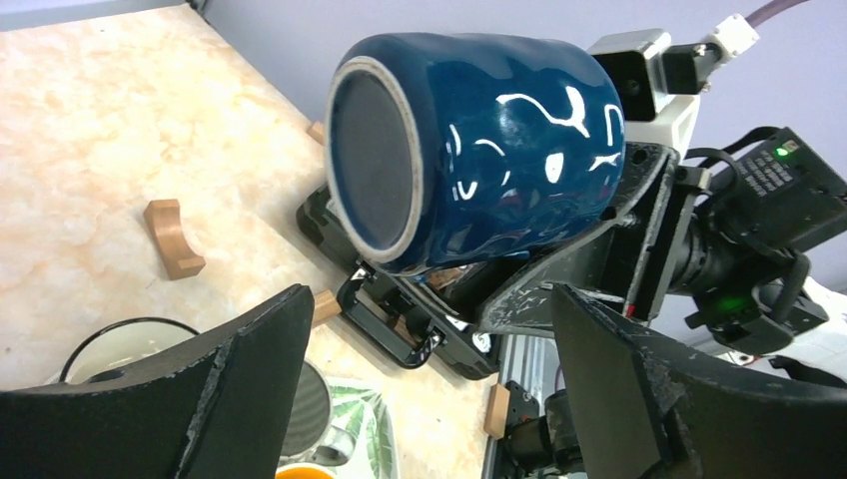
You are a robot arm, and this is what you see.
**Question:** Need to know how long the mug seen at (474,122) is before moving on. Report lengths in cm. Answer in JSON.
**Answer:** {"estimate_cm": 10.9}

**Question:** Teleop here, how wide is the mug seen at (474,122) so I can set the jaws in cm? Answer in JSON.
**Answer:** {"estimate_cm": 7.5}

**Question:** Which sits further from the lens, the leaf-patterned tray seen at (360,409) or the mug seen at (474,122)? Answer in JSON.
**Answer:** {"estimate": "leaf-patterned tray"}

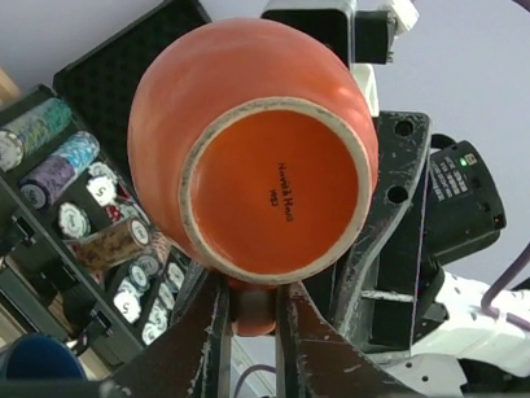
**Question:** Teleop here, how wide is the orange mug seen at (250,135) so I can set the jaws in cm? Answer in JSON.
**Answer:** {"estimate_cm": 5.6}

